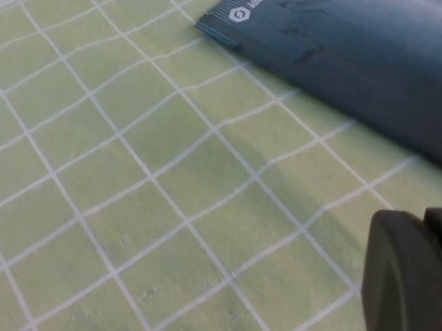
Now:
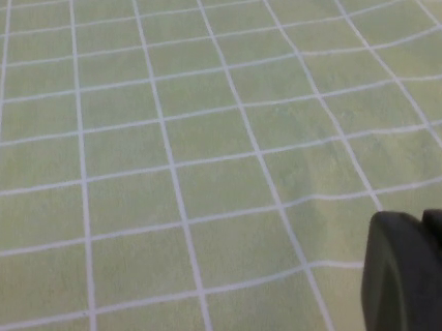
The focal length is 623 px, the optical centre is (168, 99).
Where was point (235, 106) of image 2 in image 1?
[26, 327]
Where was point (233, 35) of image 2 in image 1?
[3, 207]
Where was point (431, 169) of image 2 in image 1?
out of view
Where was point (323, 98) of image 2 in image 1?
[119, 275]
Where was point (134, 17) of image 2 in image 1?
out of view
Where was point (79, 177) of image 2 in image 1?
out of view
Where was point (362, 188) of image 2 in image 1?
out of view
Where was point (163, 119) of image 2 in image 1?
out of view
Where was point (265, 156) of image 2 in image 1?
out of view
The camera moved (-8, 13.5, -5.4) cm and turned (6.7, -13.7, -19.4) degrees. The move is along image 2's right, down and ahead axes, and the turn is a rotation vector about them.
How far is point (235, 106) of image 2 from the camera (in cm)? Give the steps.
In image 1: (26, 327)
Lens distortion: small
With the camera's turn undone = (26, 327) rotated by (-6.7, 13.7, 19.4) degrees = (92, 365)
Disparity in y = 365 - 106 = 259 px
Pixels from centre = 365 - 99 = 266 px
Depth = (focal length * move down - pixels from centre * move ahead) / disparity = (623 * 13.5 - 266 * (-5.4)) / 259 = (8410.5 - (-1436.4)) / 259 = 9846.9 / 259 = 38.0 cm
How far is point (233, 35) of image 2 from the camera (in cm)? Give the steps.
In image 1: (3, 207)
Lens distortion: small
With the camera's turn undone = (3, 207) rotated by (-6.7, 13.7, 19.4) degrees = (113, 241)
Disparity in y = 241 - 35 = 206 px
Pixels from centre = 241 - 99 = 142 px
Depth = (focal length * move down - pixels from centre * move ahead) / disparity = (623 * 13.5 - 142 * (-5.4)) / 206 = (8410.5 - (-766.8)) / 206 = 9177.3 / 206 = 44.5 cm
